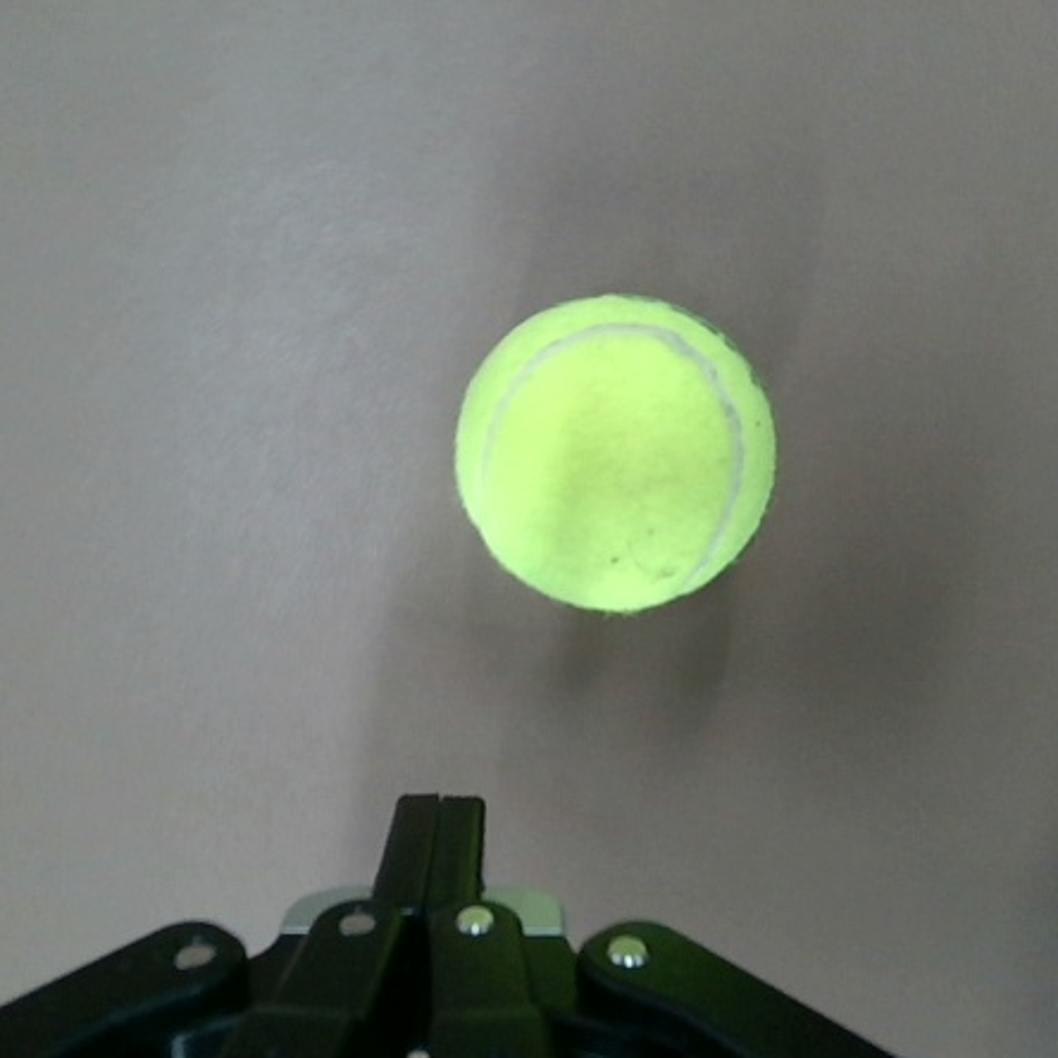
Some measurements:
How far should the jaws open to grab the tennis ball, in inches?
=> Roughly 2.5 inches.
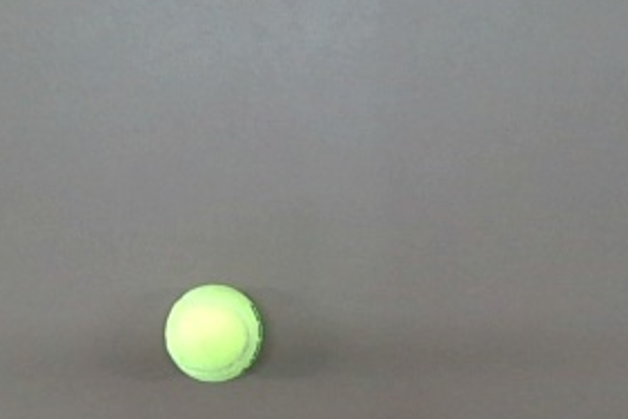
How far should the jaws open to grab the yellow-green tennis ball, in inches?
=> Roughly 2.5 inches.
